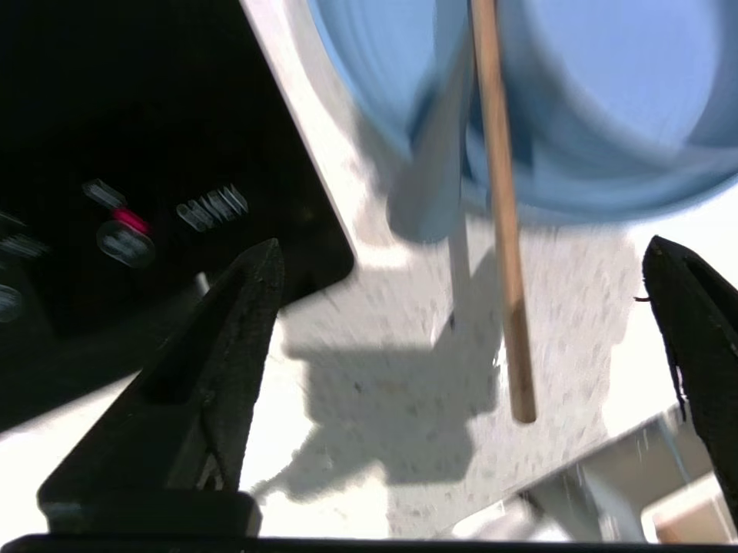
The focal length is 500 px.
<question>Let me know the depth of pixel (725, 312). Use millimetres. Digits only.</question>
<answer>86</answer>
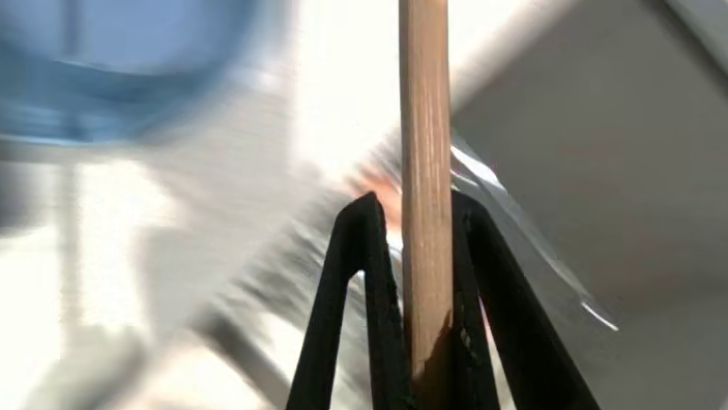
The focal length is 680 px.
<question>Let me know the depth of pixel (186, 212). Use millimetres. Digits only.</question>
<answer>320</answer>
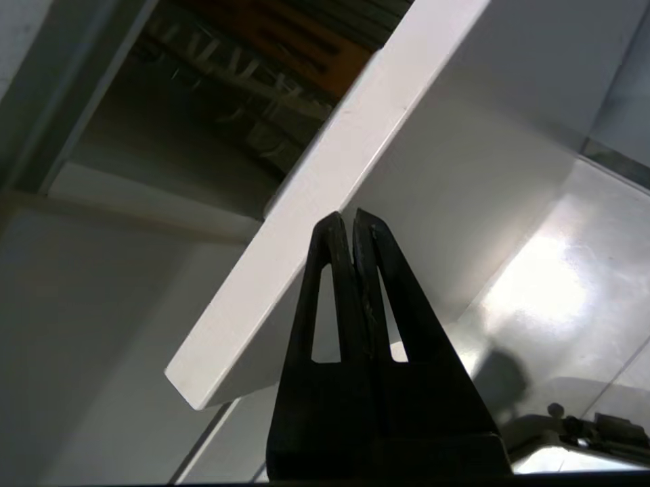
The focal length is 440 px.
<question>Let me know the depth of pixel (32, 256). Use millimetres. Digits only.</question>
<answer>217</answer>
